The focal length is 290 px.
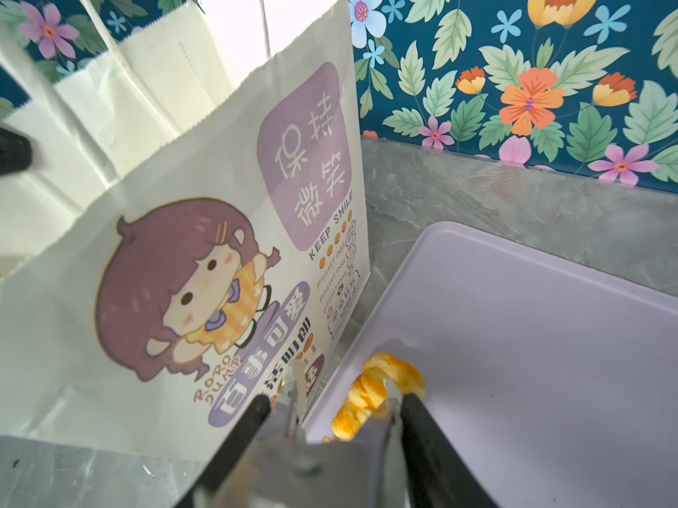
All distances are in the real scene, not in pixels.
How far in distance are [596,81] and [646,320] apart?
256 millimetres

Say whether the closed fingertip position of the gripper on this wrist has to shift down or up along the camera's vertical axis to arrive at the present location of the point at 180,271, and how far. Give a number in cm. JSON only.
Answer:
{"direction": "up", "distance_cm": 4.2}

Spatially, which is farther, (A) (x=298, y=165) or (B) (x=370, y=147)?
(B) (x=370, y=147)

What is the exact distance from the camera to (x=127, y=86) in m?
0.157

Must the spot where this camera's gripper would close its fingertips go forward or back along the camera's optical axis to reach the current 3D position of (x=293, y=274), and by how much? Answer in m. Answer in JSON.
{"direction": "forward", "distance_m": 0.095}

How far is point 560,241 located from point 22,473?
654 millimetres

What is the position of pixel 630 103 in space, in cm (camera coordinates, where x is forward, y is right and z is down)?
(33.8, 33.7, -16.3)

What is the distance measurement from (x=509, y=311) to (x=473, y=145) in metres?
0.279

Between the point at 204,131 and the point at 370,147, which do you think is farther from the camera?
the point at 370,147

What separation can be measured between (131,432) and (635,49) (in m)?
0.518

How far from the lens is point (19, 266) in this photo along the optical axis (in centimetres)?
7.0

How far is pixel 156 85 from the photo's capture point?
0.166 meters

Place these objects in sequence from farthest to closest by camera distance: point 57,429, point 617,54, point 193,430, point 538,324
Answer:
point 617,54, point 538,324, point 193,430, point 57,429

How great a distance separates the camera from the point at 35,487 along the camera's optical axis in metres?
0.295

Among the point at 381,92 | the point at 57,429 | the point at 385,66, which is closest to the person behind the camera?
the point at 57,429

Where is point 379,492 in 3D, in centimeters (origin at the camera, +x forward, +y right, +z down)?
(6.4, 0.9, 4.9)

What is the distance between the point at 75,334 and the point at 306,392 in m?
0.216

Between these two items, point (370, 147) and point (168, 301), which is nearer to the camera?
point (168, 301)

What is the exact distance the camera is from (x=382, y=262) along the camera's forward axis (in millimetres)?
374

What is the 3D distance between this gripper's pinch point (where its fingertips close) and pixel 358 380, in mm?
166

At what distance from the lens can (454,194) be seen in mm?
419

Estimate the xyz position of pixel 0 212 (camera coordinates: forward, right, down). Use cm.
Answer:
(12.6, -15.8, -1.8)

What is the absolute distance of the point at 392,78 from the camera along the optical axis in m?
0.469

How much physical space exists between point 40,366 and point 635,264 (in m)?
0.461

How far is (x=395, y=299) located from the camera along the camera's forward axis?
1.107ft

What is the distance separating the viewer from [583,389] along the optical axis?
0.845ft

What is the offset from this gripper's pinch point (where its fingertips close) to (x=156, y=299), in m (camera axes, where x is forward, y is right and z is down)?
(0.011, -0.067, -0.032)
